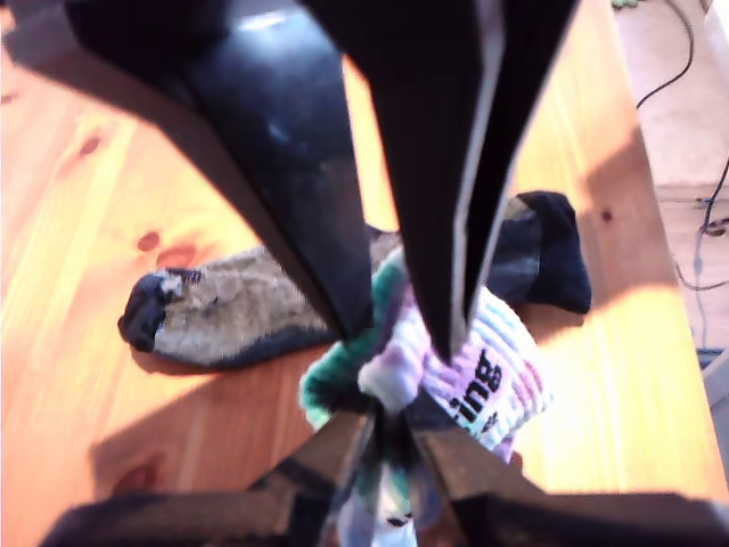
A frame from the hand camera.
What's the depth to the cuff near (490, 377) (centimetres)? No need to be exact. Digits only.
15
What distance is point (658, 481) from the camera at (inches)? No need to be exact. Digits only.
10
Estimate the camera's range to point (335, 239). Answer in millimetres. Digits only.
109
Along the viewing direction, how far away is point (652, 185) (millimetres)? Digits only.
339
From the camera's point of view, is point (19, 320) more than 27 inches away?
No
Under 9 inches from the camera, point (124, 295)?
No
